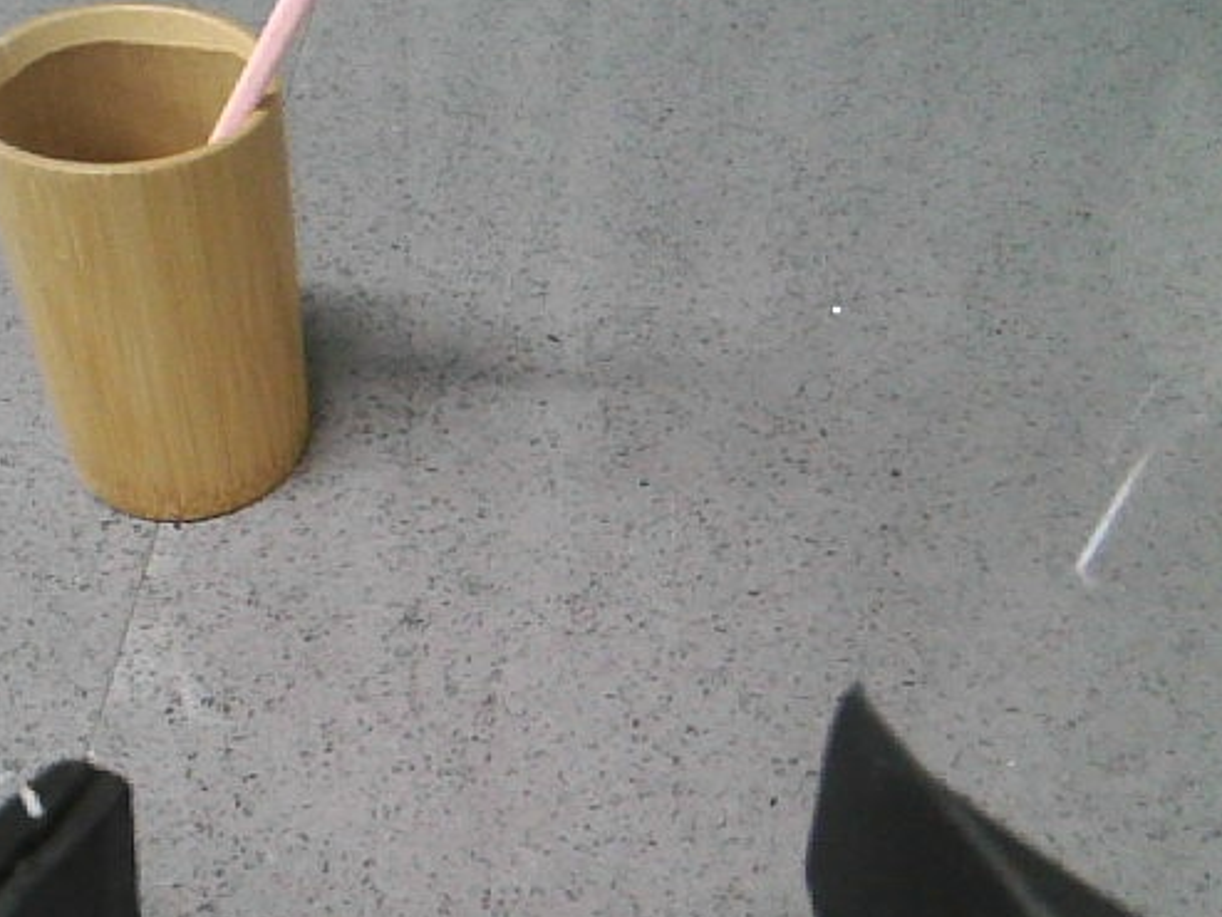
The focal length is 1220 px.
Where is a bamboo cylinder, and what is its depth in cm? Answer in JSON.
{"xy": [149, 241], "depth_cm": 30.7}
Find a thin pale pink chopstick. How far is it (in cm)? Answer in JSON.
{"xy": [256, 73], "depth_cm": 30.2}
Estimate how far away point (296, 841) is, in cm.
32.1
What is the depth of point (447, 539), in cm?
38.6
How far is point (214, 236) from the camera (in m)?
0.314
